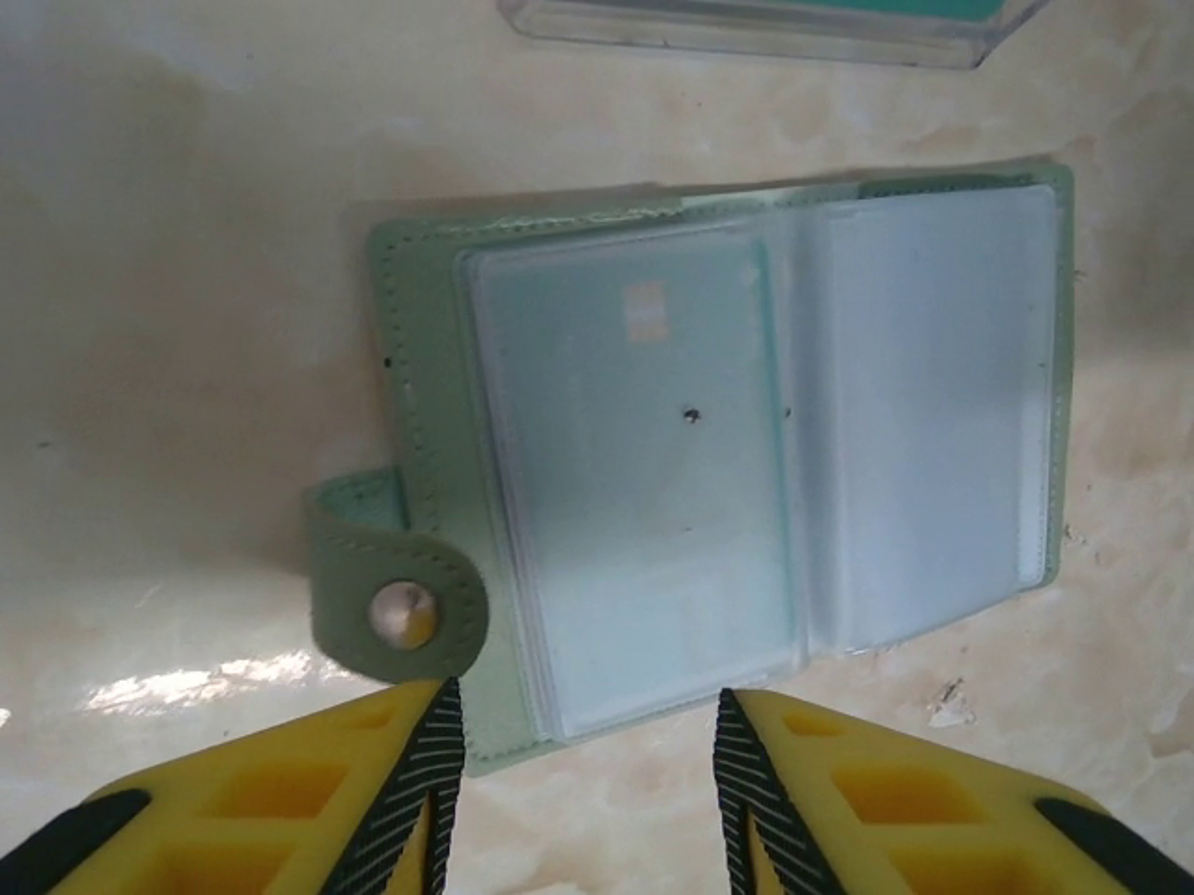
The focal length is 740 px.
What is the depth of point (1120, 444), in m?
0.196
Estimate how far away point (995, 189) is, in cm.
15.9
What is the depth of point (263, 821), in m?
0.060
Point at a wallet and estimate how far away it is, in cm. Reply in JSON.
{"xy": [728, 437], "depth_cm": 14.4}
